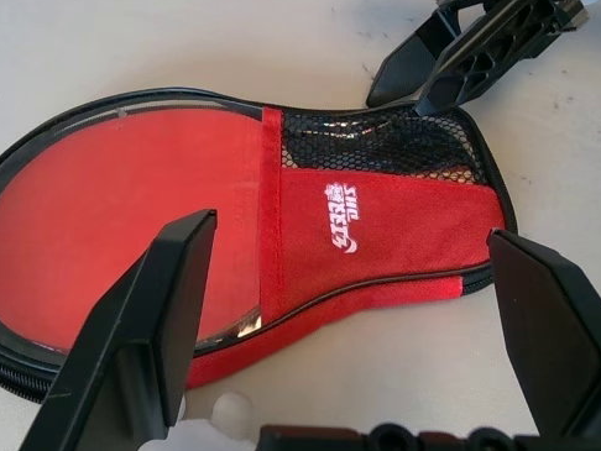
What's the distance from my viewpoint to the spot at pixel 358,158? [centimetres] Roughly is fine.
26 cm.
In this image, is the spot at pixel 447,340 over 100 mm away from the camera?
Yes.
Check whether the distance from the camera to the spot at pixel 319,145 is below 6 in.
No.
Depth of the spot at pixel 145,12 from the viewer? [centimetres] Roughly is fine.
37 cm.
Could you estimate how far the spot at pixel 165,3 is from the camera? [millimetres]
373 mm.
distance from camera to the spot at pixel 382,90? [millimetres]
300 mm.
